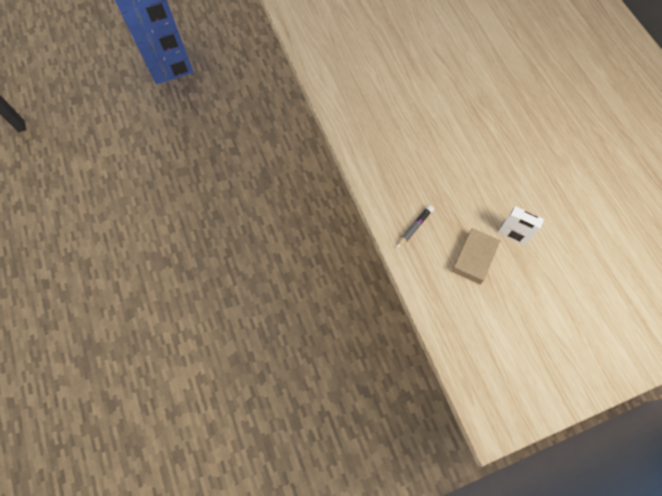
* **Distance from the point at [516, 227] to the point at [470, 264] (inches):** 4.7
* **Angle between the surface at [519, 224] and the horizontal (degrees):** 89
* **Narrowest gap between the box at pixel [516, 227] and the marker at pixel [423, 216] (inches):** 5.6
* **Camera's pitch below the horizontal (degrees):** 69
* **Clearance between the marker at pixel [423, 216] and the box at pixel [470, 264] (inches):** 3.5
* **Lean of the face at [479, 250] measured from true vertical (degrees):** 90
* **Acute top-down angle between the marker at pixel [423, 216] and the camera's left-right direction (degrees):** 50
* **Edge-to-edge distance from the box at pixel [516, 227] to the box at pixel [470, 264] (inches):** 1.1
